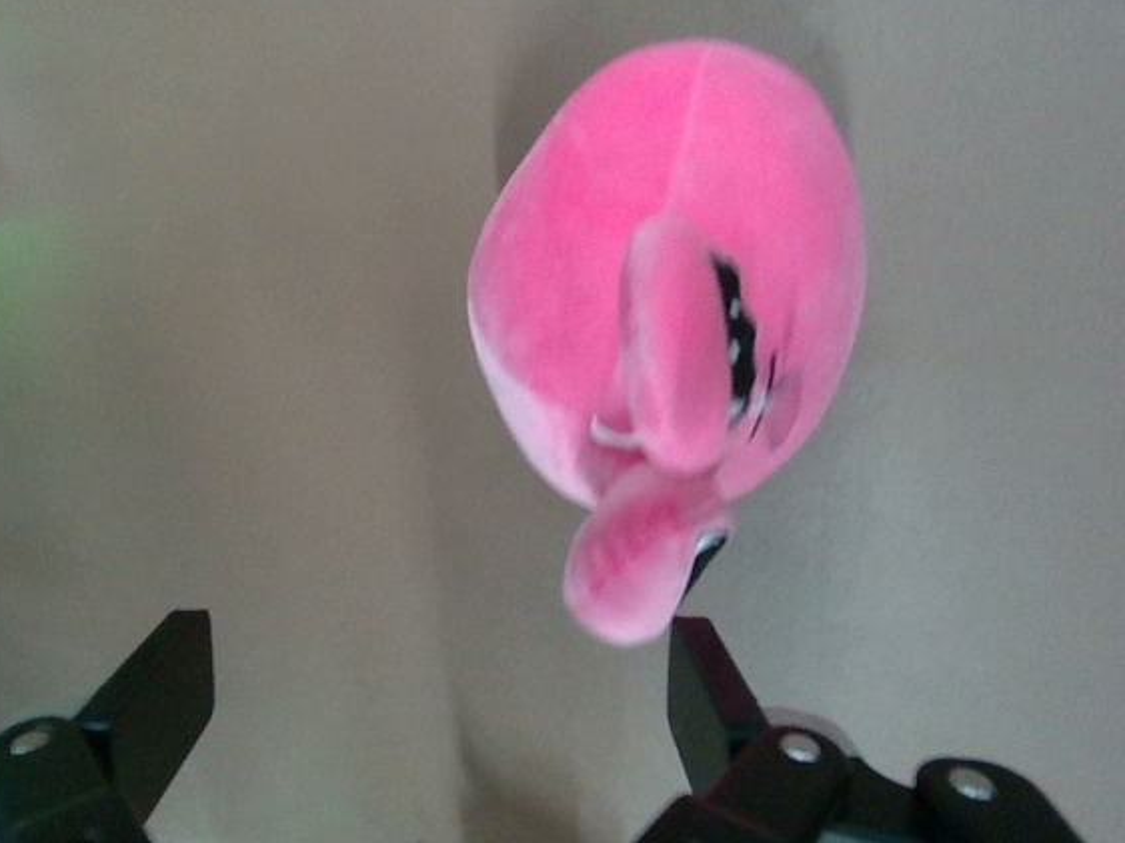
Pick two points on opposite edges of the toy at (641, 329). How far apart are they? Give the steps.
Real size ≈ 16.3 cm
Edges: (536, 469), (817, 95)
Apparent size = √((817 − 536)² + (469 − 95)²) = 468 px
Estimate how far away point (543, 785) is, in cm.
51.5
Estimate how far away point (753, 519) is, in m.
0.390
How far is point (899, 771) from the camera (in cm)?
41.2
